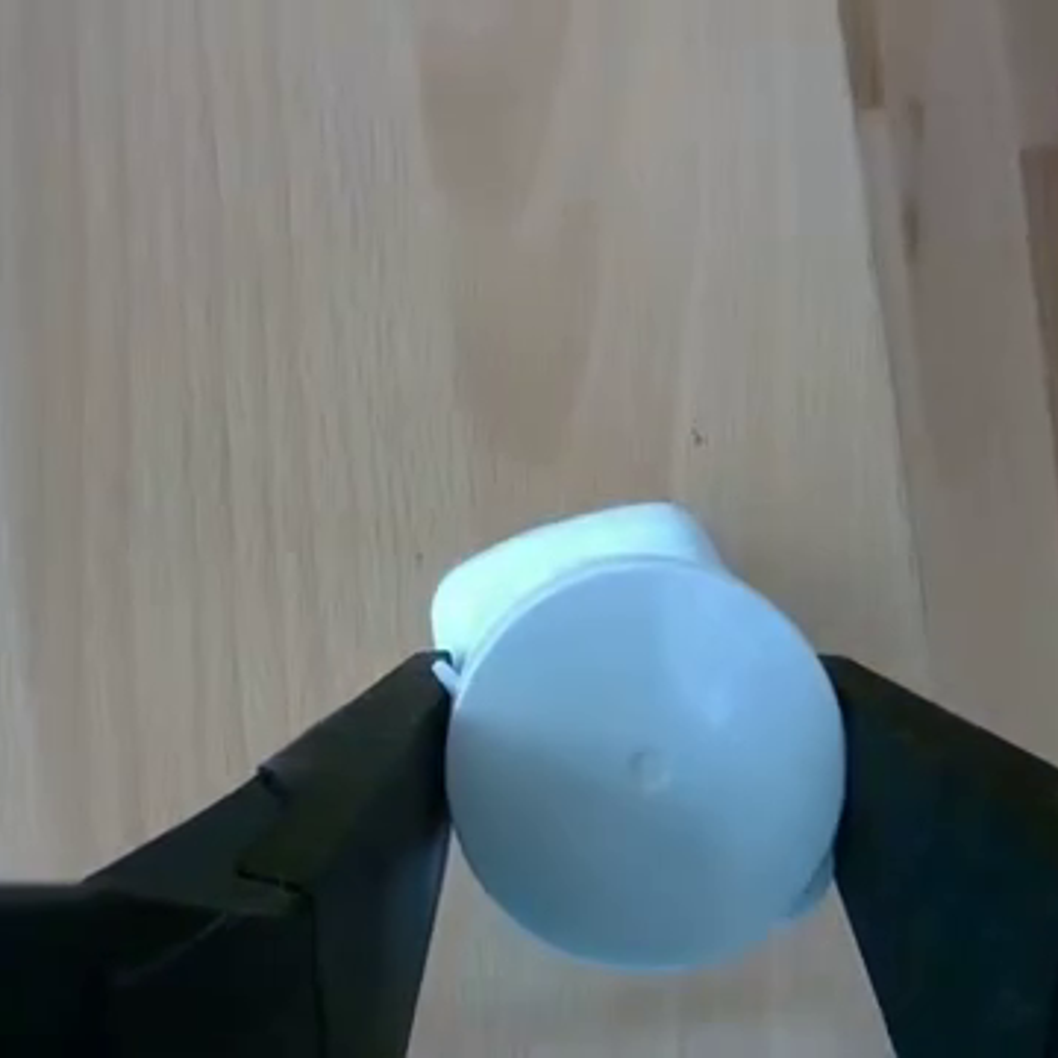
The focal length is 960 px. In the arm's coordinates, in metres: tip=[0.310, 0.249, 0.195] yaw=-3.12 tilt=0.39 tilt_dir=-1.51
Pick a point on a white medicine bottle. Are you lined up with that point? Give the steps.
White medicine bottle: at (636, 753)
Where the gripper would land: (649, 702)
Offset right in the image ≈ -0.003 m
Offset up in the image ≈ -0.002 m
Image right, in the arm's axes = (cos(yaw), sin(yaw)) = (cos(-3.12), sin(-3.12)) = (-1.000, -0.022)
Image up, in the arm's axes = (-sin(yaw), cos(yaw)) = (0.022, -1.000)
Move = offset right × image right + offset up × image up = -0.003 × (-1.000, -0.022) + (-0.002) × (0.022, -1.000) = (0.003, 0.002) m
Goal = tip + move = (0.310, 0.249) + (0.003, 0.002) = (0.313, 0.251) m
Length of the move = √(0.003² + 0.002²) = 0.004 m
Lined up (within 0.02 m)? 0.004 < 0.02, so yes
